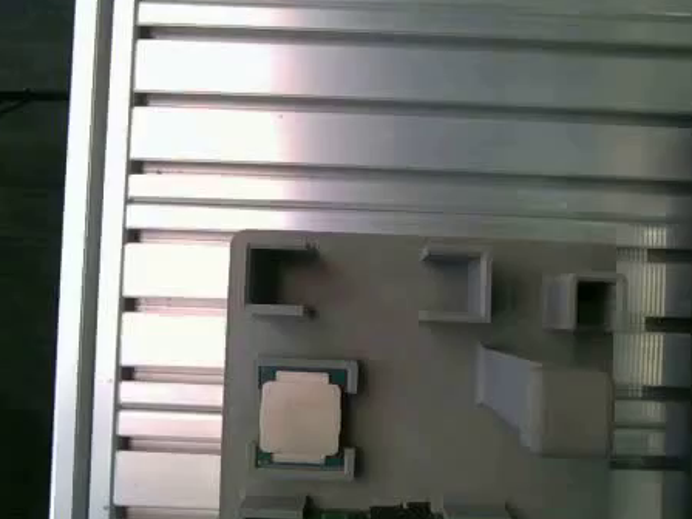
**The point at column 3, row 135 from the point at column 363, row 272, distance? Give it in inches.**
~46.0 inches.

**How far apart are the point at column 371, row 360 and the point at column 453, row 342 in real space, point to point? Give it in inches.**
~1.9 inches.

**Please compute the straight-line distance between the point at column 479, row 135 and the point at column 84, row 107. Give it in inches.**
~9.1 inches.

**Of the point at column 479, row 135 and the point at column 3, row 135, which sits deeper in the scene?**
The point at column 3, row 135.

**Depth of the point at column 618, row 56 from the viewer? Give it in inches.**
~14.1 inches.

**Compute the depth of the point at column 84, row 107 in camera coordinates. Give it in inches.**
~14.4 inches.

